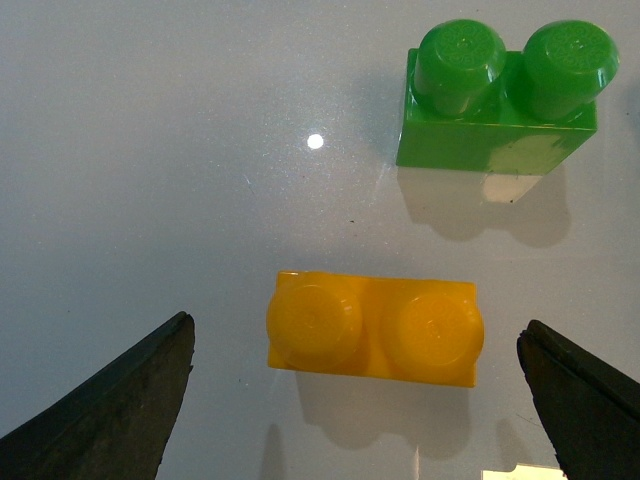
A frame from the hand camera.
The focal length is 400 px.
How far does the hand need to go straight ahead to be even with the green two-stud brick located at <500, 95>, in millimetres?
63 millimetres
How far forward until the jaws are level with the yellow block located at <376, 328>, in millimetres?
12 millimetres
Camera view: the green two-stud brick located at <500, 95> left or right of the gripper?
Right
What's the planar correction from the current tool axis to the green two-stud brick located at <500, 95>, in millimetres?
52 millimetres to the right, 46 millimetres up
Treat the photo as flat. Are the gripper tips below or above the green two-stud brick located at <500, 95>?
Below
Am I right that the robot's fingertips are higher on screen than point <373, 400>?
Yes
